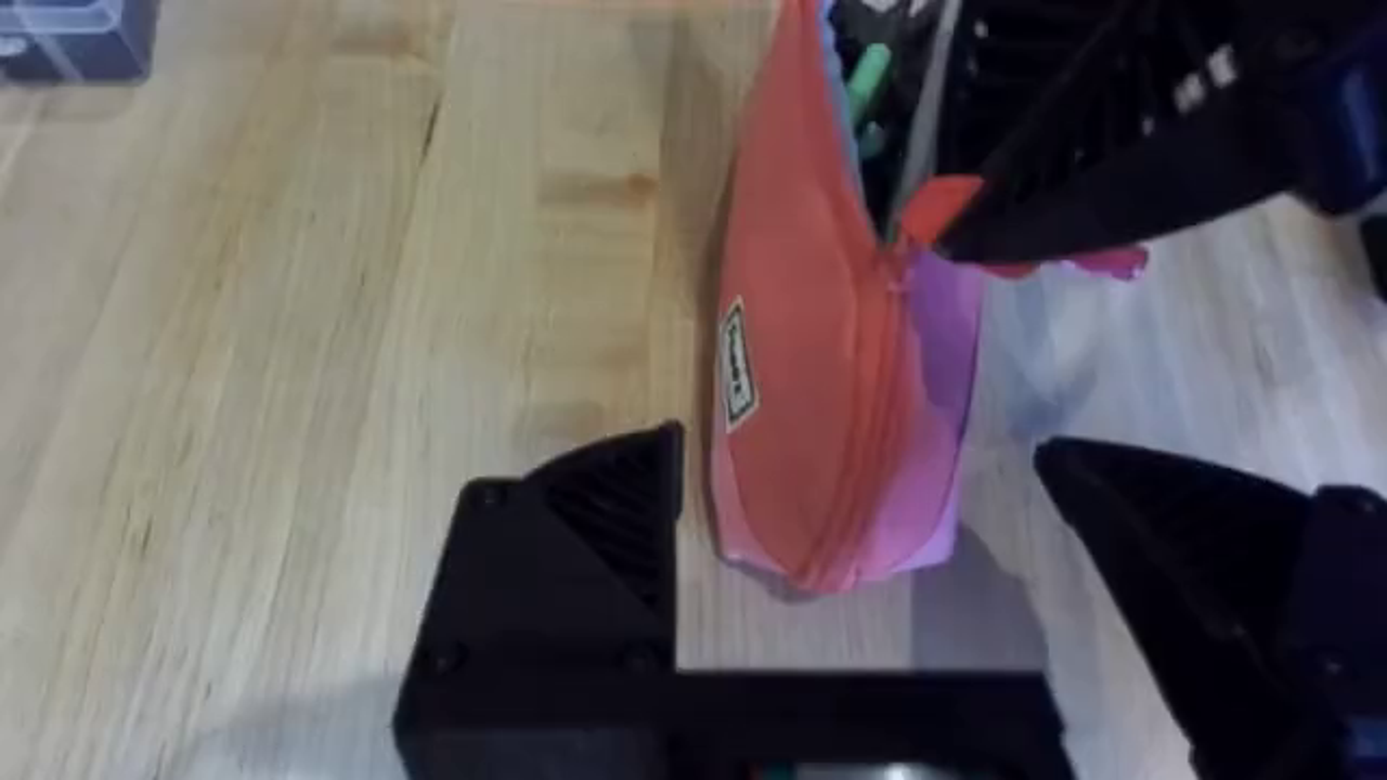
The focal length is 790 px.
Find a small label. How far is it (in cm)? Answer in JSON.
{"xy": [733, 356], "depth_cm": 22.1}
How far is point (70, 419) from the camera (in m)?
0.250
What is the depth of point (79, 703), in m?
0.219
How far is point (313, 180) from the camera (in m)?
0.296
